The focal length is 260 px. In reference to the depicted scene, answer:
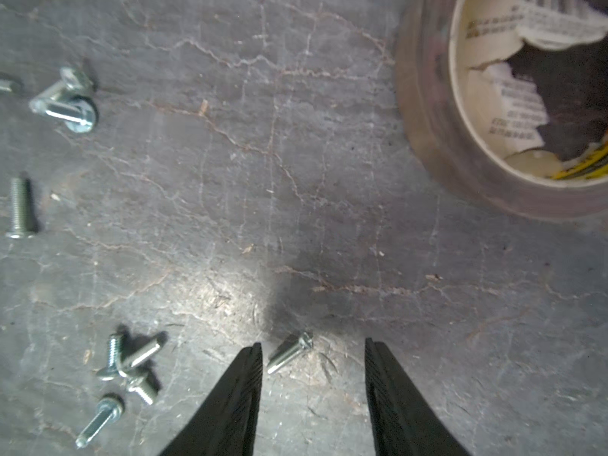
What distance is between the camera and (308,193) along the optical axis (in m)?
0.10

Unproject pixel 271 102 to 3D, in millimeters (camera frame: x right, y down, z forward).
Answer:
(-12, -45, 96)

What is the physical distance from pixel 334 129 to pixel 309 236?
40 mm

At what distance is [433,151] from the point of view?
8.3 cm

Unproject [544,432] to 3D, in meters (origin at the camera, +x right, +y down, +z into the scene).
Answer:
(0.109, 0.086, 0.113)

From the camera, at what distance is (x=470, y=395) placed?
112 millimetres

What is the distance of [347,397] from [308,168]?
9.5 cm

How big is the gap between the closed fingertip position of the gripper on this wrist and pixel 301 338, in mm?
16

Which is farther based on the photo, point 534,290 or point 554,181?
point 534,290

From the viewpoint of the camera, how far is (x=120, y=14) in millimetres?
95

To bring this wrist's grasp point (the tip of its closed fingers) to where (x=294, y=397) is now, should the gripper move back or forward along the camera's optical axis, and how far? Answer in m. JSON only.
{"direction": "forward", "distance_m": 0.020}

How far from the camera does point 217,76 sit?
0.10 m

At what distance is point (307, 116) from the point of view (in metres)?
0.10

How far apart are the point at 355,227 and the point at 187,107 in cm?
7.8

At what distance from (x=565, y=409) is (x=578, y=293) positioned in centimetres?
5.1

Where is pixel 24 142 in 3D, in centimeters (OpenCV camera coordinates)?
(-11.1, -3.2, 10.4)

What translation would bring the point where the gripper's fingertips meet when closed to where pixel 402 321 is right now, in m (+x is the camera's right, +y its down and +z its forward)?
(0.038, -0.011, 0.011)

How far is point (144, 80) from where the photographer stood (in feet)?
0.32

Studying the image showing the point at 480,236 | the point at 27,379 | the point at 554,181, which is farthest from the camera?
the point at 27,379

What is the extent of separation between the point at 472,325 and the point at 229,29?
146 millimetres

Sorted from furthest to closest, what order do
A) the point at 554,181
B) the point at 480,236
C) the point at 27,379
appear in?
the point at 27,379
the point at 480,236
the point at 554,181

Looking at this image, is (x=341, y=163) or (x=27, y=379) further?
(x=27, y=379)

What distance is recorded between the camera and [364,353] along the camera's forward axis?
0.11 metres

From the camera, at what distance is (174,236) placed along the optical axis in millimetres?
107

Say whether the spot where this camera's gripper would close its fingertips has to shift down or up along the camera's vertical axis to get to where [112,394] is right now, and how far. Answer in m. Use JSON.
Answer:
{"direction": "down", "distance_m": 0.022}
